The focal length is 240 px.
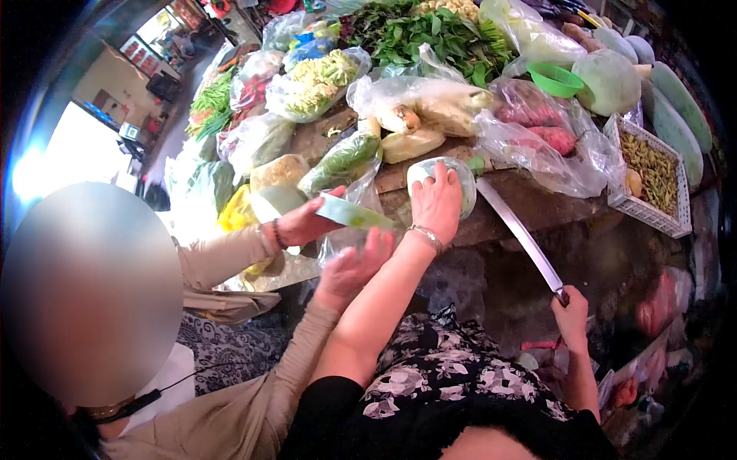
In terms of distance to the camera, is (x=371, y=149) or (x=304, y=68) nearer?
(x=371, y=149)

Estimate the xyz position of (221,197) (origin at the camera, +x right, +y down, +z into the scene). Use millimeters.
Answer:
(-560, -120, 707)

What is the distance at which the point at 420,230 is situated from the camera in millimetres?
330

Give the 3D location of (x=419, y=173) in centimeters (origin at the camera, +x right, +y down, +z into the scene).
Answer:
(7.8, -10.8, 42.9)

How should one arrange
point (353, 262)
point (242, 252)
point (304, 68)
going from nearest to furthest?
point (353, 262) → point (242, 252) → point (304, 68)

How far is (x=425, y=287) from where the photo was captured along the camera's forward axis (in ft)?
3.852

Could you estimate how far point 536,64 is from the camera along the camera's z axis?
0.426 meters

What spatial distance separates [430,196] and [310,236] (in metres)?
0.253

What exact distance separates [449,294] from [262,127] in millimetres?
1099

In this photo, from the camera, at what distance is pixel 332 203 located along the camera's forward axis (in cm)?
36.4

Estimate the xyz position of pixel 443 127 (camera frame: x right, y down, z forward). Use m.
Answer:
(0.154, -0.242, 0.502)

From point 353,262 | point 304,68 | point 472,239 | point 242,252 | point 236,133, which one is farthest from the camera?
point 304,68

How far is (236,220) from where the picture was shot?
65.9 cm

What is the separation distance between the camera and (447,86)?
0.459m

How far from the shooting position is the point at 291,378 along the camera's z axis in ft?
1.020

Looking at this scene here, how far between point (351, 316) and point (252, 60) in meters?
1.335

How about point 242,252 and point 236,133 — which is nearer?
point 242,252

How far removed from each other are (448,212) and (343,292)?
8.21 inches

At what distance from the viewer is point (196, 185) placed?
68.1 centimetres

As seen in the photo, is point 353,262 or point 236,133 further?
point 236,133

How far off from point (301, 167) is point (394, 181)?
0.888 feet

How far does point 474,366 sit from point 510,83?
24.87 inches

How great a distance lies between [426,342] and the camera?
1.322ft
